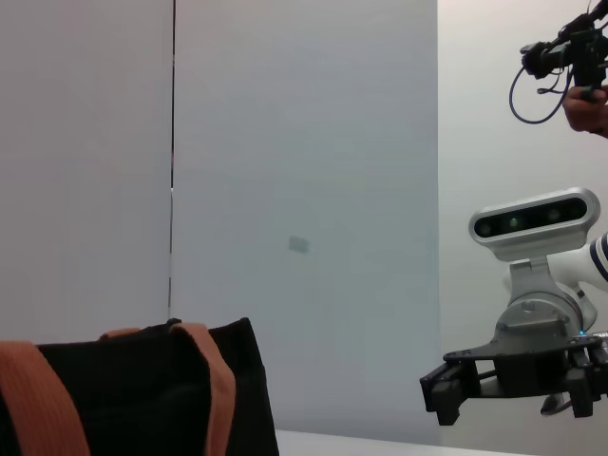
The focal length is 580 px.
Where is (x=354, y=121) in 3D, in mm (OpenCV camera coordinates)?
(84, -161, 850)

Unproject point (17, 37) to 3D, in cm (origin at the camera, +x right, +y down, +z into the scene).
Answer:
(-26.8, -18.5, 55.9)

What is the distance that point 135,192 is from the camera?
76.9cm

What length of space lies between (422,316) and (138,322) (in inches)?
15.64

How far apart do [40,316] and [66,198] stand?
0.129 metres

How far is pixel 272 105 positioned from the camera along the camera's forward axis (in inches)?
33.67

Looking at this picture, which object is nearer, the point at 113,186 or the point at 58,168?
the point at 58,168

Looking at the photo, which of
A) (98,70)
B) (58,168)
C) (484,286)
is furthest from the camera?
(484,286)

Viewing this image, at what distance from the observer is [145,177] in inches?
32.09

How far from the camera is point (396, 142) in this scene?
0.849 m

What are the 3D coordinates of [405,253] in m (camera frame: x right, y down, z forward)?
(0.157, 0.033, 0.843)

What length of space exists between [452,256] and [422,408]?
834mm

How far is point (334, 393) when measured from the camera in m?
0.835

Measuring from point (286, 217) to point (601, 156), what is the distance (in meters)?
1.142

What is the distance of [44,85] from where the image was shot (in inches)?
23.43

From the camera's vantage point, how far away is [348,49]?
85.4 cm

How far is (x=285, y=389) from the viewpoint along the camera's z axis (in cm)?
83.8

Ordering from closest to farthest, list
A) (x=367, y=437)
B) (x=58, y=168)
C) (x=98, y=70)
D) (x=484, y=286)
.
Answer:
(x=58, y=168), (x=98, y=70), (x=367, y=437), (x=484, y=286)

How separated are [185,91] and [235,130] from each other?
93mm

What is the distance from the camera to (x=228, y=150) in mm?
855

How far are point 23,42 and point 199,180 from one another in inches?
12.98

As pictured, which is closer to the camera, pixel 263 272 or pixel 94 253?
pixel 94 253

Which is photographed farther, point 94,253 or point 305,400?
point 305,400
